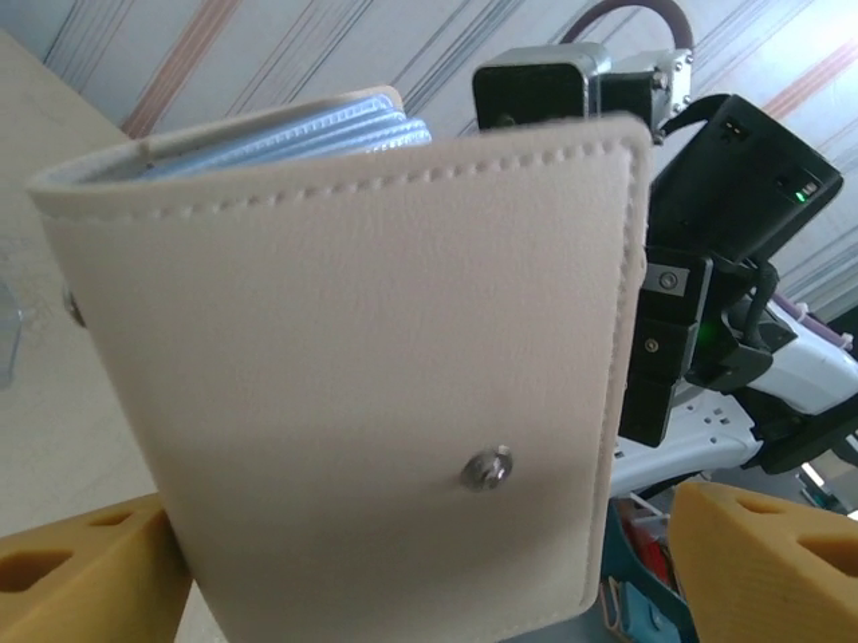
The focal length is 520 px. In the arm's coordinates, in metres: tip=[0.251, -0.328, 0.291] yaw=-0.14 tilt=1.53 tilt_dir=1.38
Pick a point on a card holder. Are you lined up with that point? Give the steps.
Card holder: pixel (365, 351)
Where the gripper would land if it went straight down: (428, 508)
Gap right in the picture ≈ -0.033 m
Gap up in the picture ≈ -0.009 m, ignoring height (the point only appears above the landing spot because of the viewpoint)
Picture right, in the arm's axes = (cos(yaw), sin(yaw)) = (cos(-0.14), sin(-0.14)) = (0.990, -0.140)
Picture up, in the arm's axes = (-sin(yaw), cos(yaw)) = (0.140, 0.990)
Move = gap right × picture right + gap up × picture up = -0.033 × (0.990, -0.140) + (-0.009) × (0.140, 0.990) = (-0.034, -0.004) m
Goal = tip + move = (0.251, -0.328) + (-0.034, -0.004) = (0.217, -0.332) m
Length of the move = √((-0.034)² + (-0.004)²) = 0.034 m
Lined up (within 0.02 m)? 0.034 ≥ 0.02, so no
